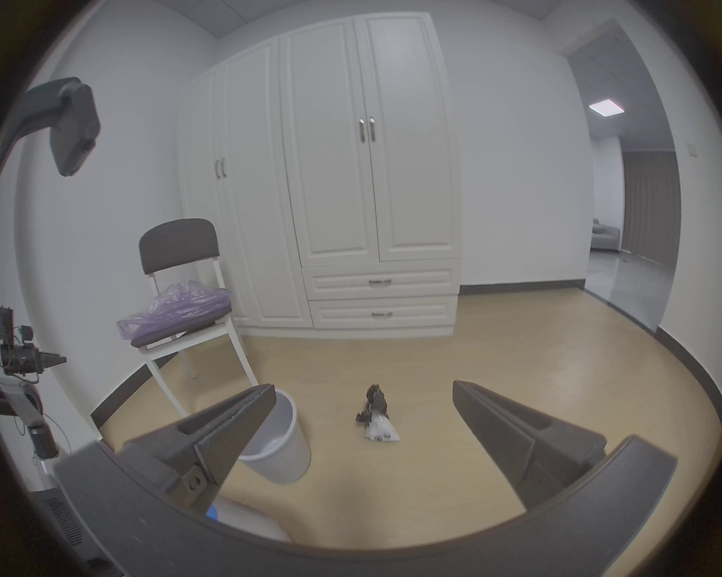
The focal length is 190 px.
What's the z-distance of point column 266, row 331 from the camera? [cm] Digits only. 118.1
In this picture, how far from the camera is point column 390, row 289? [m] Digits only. 0.963
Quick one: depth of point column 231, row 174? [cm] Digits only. 82.3
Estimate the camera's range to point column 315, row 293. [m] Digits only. 1.023
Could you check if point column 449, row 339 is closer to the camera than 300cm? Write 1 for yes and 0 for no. 1
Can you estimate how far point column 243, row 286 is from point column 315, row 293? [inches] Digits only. 18.5
